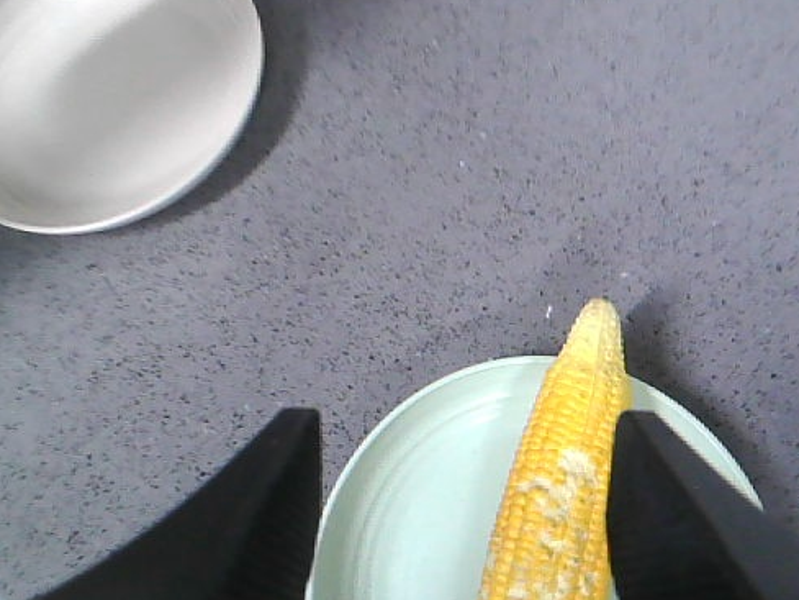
Does the gripper undershoot the green plate seen at (410,512) with its fingertips when it advances 30 centimetres in its pointing direction? Answer in JSON.
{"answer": false}

Which side of the frame must the corn cob seen at (544,586) be shifted toward so it is in line with the gripper? Answer in JSON.
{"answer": "left"}

Relative to the corn cob seen at (544,586), which way is the green plate seen at (410,512) in the photo: right or left? Answer in JSON.
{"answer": "left"}

